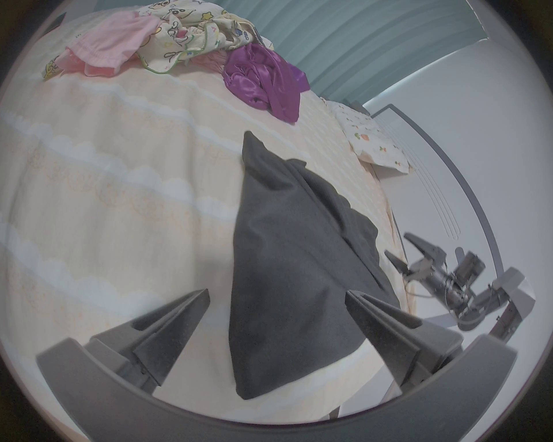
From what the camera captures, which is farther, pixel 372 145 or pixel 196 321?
pixel 372 145

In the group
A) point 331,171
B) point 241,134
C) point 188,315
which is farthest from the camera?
point 331,171

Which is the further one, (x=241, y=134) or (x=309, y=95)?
(x=309, y=95)

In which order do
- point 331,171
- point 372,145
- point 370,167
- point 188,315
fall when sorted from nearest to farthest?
1. point 188,315
2. point 331,171
3. point 372,145
4. point 370,167

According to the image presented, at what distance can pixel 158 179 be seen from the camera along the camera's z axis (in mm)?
86

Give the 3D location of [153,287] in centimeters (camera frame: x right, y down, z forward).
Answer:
(-6.8, 3.7, 6.4)

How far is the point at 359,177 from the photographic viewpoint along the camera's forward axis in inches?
19.27

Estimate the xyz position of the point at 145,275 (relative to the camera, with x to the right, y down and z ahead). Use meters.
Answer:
(-0.072, 0.030, 0.064)

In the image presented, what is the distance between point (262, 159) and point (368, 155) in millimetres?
713

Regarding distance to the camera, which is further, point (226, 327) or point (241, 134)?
point (241, 134)

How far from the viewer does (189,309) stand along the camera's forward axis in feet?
0.209

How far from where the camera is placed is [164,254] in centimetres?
7.5

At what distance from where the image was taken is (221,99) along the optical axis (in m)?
0.161

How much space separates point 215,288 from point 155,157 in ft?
0.341

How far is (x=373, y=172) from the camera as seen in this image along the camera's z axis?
0.772m

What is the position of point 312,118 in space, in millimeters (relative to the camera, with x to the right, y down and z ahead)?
(114, -323, 409)

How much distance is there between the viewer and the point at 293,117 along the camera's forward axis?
0.251 m

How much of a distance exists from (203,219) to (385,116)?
4.639 feet

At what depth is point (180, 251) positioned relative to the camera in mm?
82

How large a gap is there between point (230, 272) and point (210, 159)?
9.6 cm

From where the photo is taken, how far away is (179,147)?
0.103m

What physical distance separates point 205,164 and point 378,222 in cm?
53.1
